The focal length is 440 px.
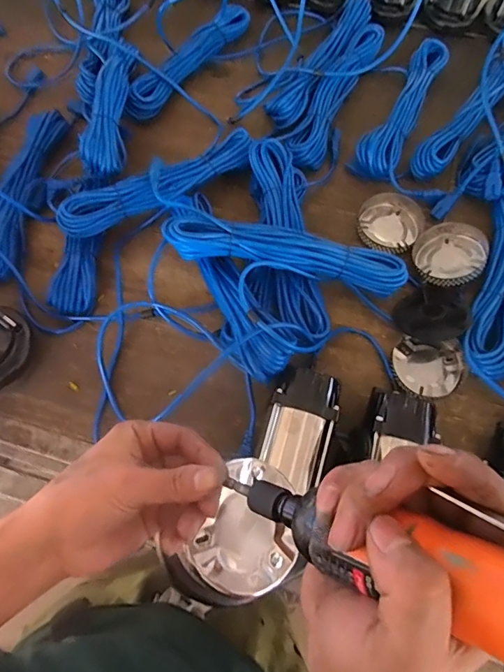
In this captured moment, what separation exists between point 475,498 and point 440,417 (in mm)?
518

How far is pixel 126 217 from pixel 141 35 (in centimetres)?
59.4

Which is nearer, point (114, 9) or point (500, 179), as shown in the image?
point (500, 179)

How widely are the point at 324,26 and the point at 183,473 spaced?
3.378 feet

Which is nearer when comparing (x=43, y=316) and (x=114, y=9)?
(x=43, y=316)

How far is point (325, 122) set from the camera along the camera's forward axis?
822mm

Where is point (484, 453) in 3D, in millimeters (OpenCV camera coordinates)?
(325, 163, 619)

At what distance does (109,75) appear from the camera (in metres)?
0.807

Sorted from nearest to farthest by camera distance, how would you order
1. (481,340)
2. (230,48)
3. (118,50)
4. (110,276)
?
(481,340) < (110,276) < (118,50) < (230,48)

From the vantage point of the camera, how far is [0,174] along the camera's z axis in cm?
79.5

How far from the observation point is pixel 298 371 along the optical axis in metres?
0.588

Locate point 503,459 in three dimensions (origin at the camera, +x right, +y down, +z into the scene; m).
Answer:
(0.323, 0.159, 0.569)

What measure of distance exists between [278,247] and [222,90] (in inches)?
18.96

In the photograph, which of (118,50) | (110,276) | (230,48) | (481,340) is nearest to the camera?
(481,340)

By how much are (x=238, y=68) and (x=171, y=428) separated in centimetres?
88.1

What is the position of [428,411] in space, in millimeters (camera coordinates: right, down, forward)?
(224, 95, 563)

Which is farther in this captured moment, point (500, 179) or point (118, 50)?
point (118, 50)

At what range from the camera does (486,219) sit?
793mm

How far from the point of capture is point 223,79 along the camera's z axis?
3.045 ft

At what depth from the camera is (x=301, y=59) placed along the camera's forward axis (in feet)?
2.887

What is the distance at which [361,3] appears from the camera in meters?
0.916

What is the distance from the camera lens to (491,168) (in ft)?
2.455

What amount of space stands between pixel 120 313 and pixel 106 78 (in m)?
0.452
